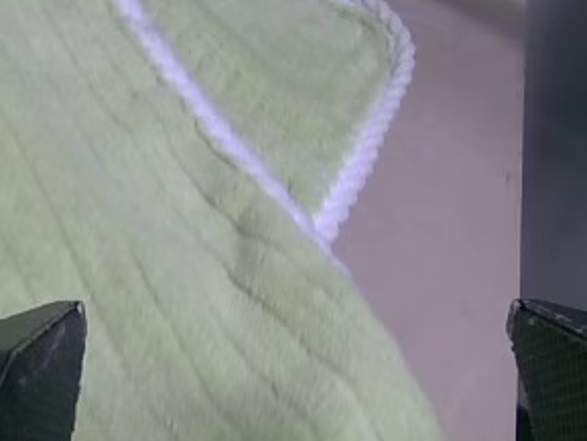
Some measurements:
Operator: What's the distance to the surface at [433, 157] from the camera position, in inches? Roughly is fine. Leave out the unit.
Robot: 12
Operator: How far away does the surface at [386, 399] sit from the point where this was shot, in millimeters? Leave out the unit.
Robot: 176
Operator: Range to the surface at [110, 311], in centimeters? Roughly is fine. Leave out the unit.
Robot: 18
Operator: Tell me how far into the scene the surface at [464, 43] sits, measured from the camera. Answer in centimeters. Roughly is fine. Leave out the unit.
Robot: 39
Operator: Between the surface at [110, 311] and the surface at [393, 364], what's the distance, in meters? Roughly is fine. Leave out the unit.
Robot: 0.07
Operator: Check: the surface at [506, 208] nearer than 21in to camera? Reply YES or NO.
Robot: YES
